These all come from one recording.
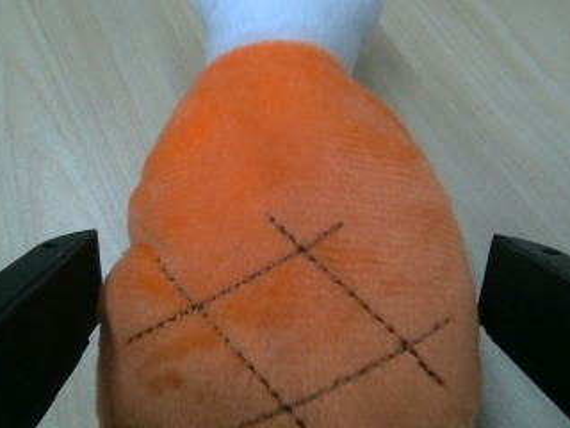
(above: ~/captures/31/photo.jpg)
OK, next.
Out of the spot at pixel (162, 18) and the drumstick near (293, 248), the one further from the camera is the spot at pixel (162, 18).
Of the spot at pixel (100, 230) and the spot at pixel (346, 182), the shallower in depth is the spot at pixel (346, 182).
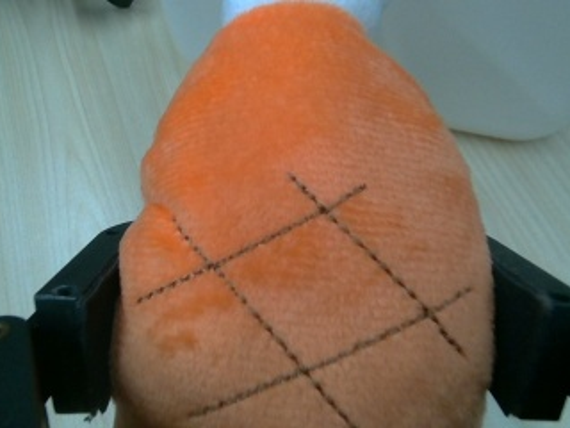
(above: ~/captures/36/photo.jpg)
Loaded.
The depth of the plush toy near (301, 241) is 2 inches.
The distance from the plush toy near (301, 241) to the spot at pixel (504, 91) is 8 inches.
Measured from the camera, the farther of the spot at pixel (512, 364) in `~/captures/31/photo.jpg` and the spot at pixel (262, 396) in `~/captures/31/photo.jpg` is the spot at pixel (512, 364) in `~/captures/31/photo.jpg`.
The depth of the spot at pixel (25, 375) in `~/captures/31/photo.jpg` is 2 inches.
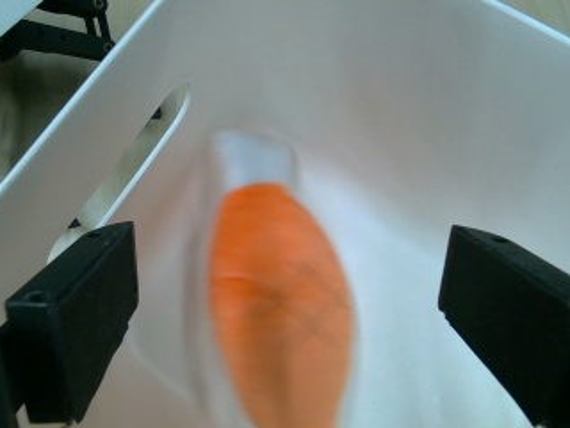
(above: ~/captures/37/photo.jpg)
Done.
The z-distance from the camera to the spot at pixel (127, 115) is 5 inches.
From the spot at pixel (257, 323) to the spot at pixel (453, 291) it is 6 inches.
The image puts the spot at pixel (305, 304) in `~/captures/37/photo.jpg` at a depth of 9 inches.
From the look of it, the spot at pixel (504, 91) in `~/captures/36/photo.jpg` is 8 inches from the camera.
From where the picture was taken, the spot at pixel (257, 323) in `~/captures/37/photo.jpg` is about 9 inches away.
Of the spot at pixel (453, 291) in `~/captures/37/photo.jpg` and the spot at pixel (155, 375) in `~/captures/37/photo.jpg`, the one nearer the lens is the spot at pixel (453, 291) in `~/captures/37/photo.jpg`.
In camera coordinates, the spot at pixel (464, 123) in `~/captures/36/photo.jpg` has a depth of 9 inches.
